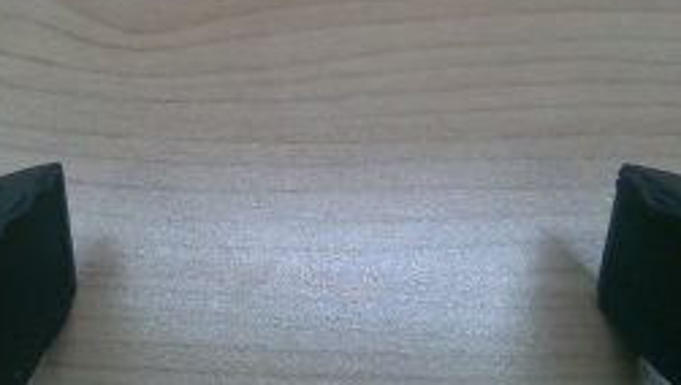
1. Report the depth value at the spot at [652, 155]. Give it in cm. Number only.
12.0
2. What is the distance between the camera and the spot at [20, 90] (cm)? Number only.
11.3
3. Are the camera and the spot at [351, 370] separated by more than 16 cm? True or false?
False.
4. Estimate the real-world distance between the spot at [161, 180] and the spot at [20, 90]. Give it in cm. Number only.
3.6
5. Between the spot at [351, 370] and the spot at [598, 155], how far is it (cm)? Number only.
6.3
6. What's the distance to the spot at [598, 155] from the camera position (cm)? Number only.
11.9
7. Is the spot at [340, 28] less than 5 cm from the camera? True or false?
False.
